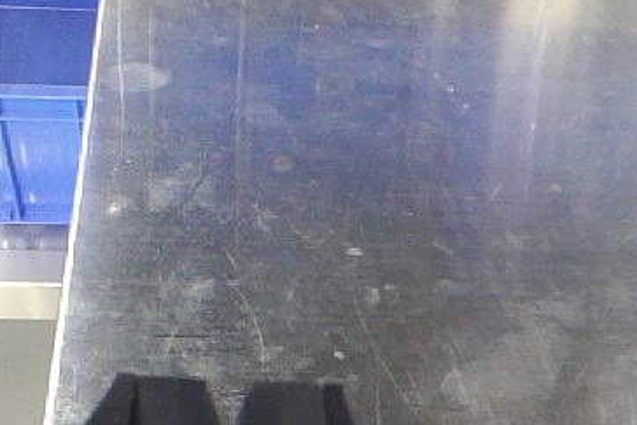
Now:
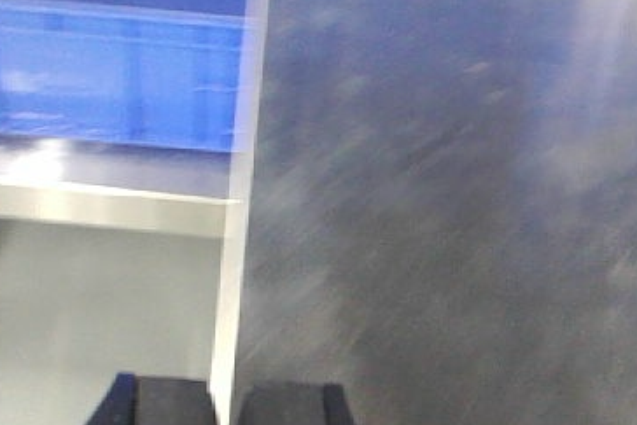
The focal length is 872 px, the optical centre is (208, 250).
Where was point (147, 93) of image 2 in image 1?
[26, 171]
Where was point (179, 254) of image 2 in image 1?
hidden
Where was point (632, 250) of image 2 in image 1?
out of view
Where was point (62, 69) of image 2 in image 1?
out of view
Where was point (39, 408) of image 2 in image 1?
out of view
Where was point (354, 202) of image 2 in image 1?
out of view
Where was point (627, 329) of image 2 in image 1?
out of view
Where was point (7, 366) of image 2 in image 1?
out of view
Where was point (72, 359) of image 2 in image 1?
out of view
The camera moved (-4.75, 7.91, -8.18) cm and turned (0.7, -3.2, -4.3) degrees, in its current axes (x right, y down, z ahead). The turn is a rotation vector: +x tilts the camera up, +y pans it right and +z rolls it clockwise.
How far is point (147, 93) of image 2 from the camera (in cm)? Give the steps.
Match in image 1: (26, 171)
Lens distortion: small
Without the rotation = (26, 171) rotated by (-0.7, 3.2, 4.3) degrees = (82, 171)
Disparity in y = 171 - 93 = 78 px
Pixels from centre = 171 - 250 = -79 px
Depth = (focal length * move down - pixels from centre * move ahead) / disparity = (872 * 7.91 - (-79) * (-8.18)) / 78 = (6897.52 - 646.22) / 78 = 6251.3 / 78 = 80.1 cm
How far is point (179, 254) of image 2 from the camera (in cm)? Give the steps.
Match in image 1: hidden, so can't triangulate
Depth by eye ≈ 124.6 cm
